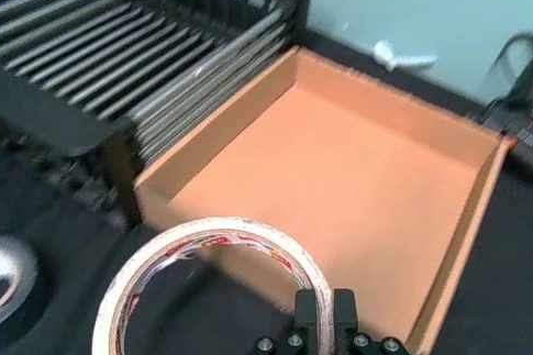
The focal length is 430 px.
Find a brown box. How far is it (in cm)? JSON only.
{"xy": [374, 176], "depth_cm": 35.3}
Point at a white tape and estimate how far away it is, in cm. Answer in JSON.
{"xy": [178, 242], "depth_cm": 18.9}
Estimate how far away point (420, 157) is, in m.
0.374
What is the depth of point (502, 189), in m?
0.358
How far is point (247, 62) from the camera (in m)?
0.356
